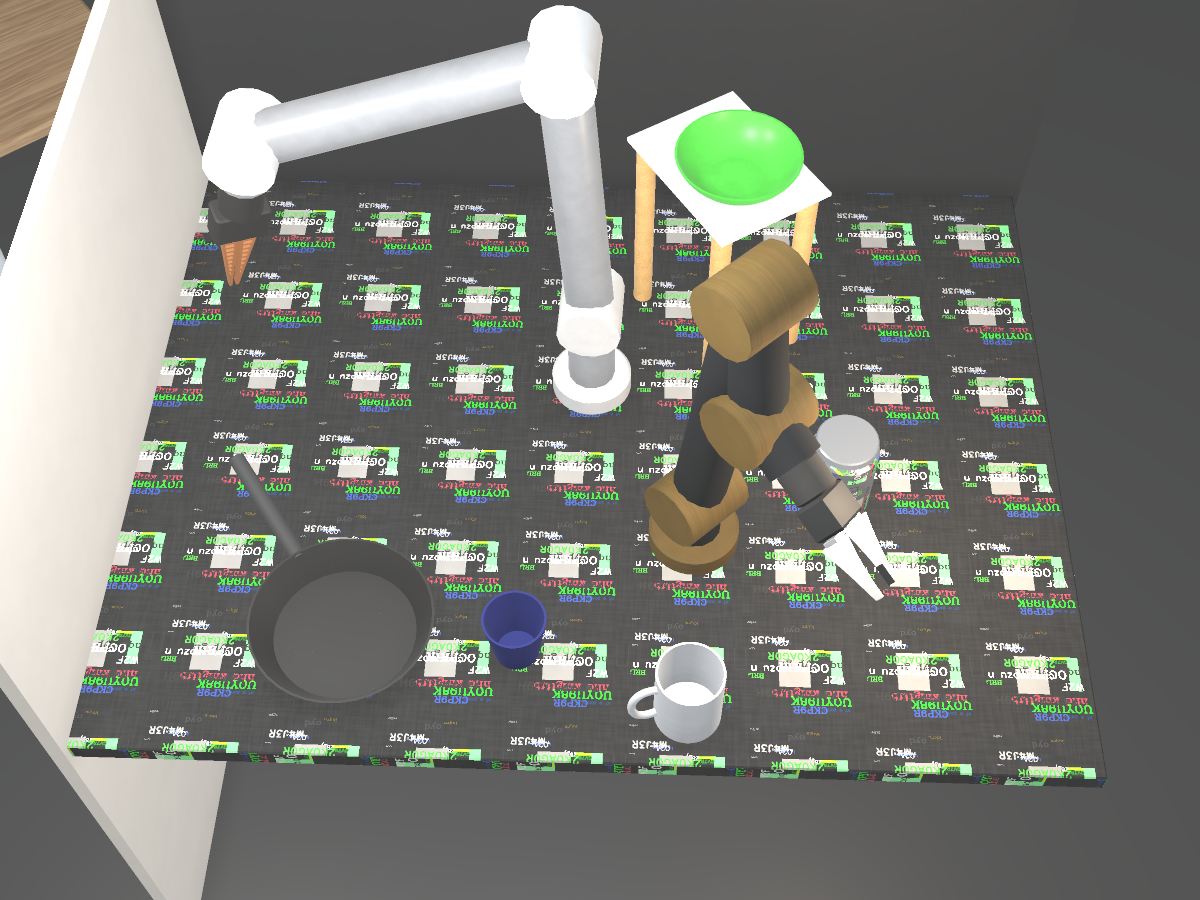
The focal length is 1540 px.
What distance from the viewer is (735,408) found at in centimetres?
170.6

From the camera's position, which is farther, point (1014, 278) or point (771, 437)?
point (1014, 278)

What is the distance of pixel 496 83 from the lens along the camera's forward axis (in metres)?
1.741

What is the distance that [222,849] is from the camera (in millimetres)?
2600

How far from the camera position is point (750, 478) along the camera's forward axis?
7.053 feet

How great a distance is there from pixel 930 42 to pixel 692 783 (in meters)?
1.284

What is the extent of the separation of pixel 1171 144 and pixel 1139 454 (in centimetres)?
90.4

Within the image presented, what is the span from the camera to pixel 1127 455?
3.054 meters

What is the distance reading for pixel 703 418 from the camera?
5.771ft

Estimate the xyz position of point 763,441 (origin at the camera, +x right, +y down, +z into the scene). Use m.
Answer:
(0.181, -0.009, 1.709)

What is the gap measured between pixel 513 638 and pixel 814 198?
69.7 cm

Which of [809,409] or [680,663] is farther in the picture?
[680,663]

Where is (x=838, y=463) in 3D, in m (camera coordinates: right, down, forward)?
(0.309, 0.017, 1.997)

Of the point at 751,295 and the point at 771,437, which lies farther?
the point at 771,437

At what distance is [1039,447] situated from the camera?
7.144 ft

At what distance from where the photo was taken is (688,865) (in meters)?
2.580

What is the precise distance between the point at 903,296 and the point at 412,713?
97.9 cm
